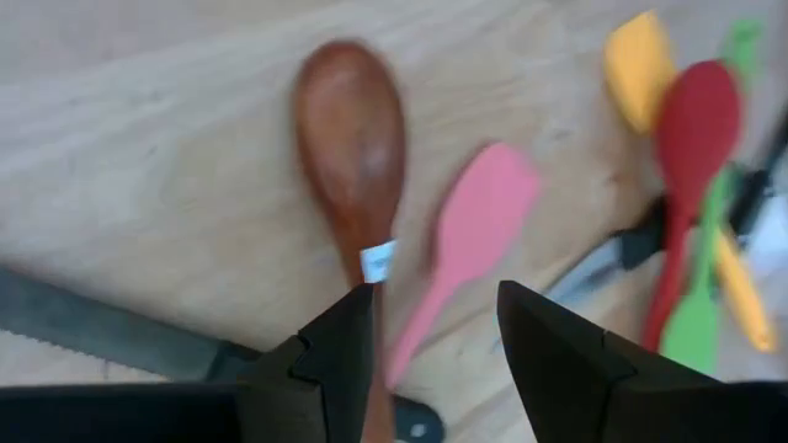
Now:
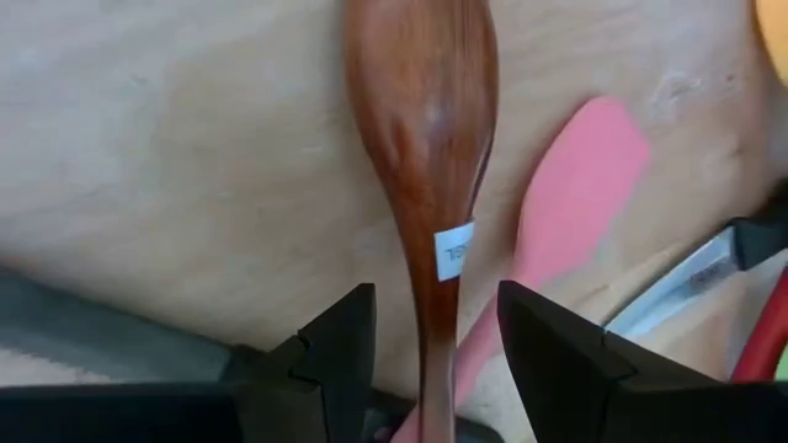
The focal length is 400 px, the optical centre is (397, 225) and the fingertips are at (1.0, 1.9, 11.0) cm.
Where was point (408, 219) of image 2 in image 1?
[344, 239]
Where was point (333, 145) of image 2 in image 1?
[287, 189]
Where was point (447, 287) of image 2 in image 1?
[374, 289]
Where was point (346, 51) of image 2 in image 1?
[296, 126]
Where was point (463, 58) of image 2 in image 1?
[376, 126]
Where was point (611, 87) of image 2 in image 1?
[504, 136]
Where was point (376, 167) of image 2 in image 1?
[320, 204]
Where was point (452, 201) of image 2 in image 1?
[373, 223]
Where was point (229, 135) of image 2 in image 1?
[212, 185]
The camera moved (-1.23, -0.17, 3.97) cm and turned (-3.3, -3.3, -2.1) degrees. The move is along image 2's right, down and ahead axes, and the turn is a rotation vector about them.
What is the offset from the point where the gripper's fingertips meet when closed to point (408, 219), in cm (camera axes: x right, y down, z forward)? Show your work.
Same point in image 1: (344, 239)
Lens distortion: small
Corrected for the turn = (344, 239) rotated by (3.3, 3.3, 2.1) degrees = (367, 214)
Parallax in x = 367 − 408 = -41 px
Pixels from centre = 367 − 397 = -30 px
Depth = (focal length × move right − pixels from centre × move ahead) ÷ parallax = (400 × (-1.23) − (-30) × 3.97) ÷ (-41) = (-492 − (-119.1)) ÷ (-41) = -372.9 ÷ (-41) = 9.1 cm
Right of the camera = (x − centre x) × depth ÷ focal length = (408 − 397) × 9.1 ÷ 400 = 0.3 cm
Down from the camera = (y − centre y) × depth ÷ focal length = (219 − 225) × 9.1 ÷ 400 = -0.1 cm
Offset = (right, down, depth) − fingertips = (0.3, -0.1, 9.1) − (1.0, 1.9, 11.0) = (-0.7, -2.0, -1.9) cm
Is that point where the fingertips would close? no
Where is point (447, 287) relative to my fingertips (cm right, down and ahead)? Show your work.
Same point in image 1: (374, 289)
Lens distortion: small
Corrected for the turn = (374, 289) rotated by (3.3, 3.3, 2.1) degrees = (395, 265)
Parallax in x = 395 − 447 = -52 px
Pixels from centre = 395 − 397 = -2 px
Depth = (focal length × move right − pixels from centre × move ahead) ÷ parallax = (400 × (-1.23) − (-2) × 3.97) ÷ (-52) = (-492 − (-7.94)) ÷ (-52) = -484.06 ÷ (-52) = 9.3 cm
Right of the camera = (x − centre x) × depth ÷ focal length = (447 − 397) × 9.3 ÷ 400 = 1.2 cm
Down from the camera = (y − centre y) × depth ÷ focal length = (287 − 225) × 9.3 ÷ 400 = 1.4 cm
Offset = (right, down, depth) − fingertips = (1.2, 1.4, 9.3) − (1.0, 1.9, 11.0) = (0.2, -0.5, -1.7) cm
Is that point where the fingertips would close? yes
